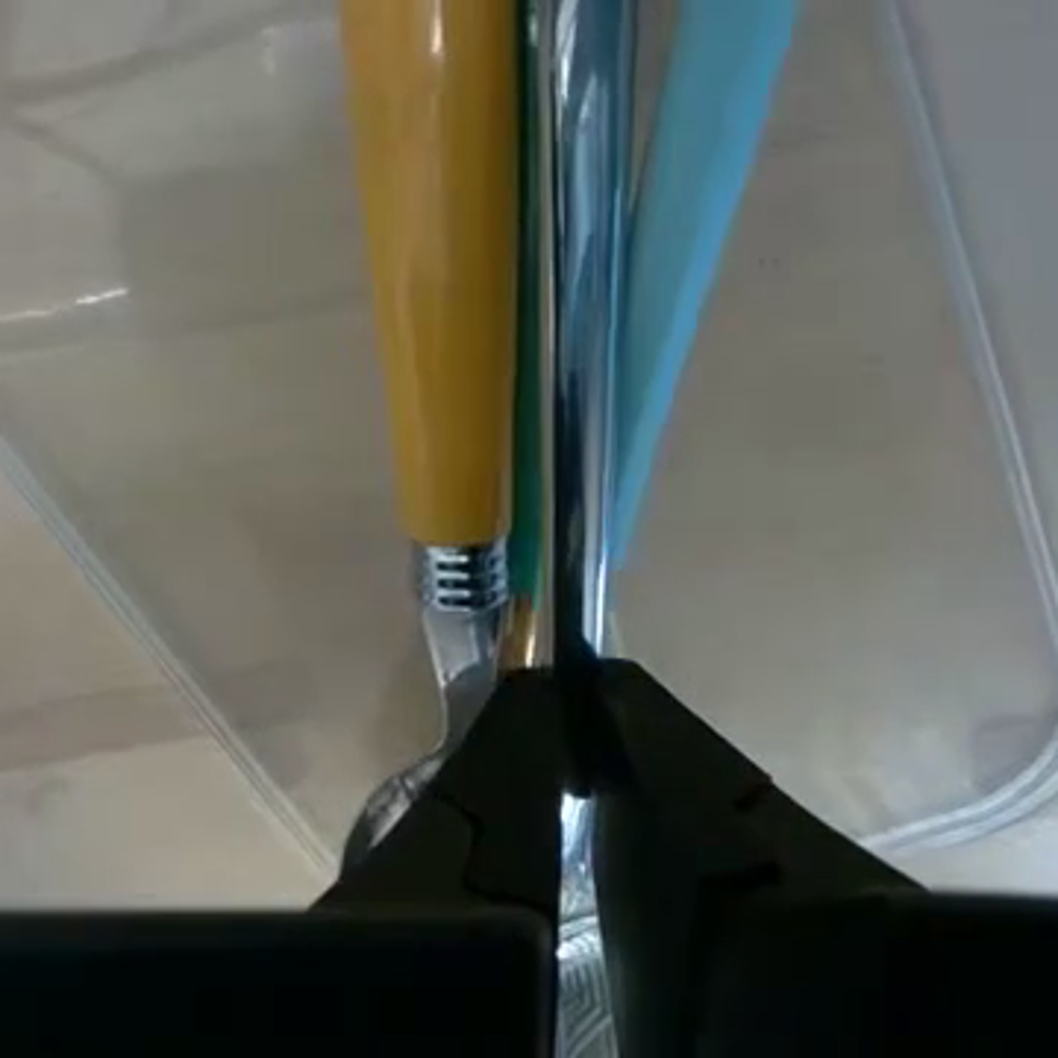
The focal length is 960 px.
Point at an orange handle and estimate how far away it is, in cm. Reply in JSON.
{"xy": [433, 48], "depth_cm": 8.6}
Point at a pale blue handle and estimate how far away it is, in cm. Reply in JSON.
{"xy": [680, 157], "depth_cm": 10.1}
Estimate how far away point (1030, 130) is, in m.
0.104
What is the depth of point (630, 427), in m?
0.108
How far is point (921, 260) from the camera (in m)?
0.111
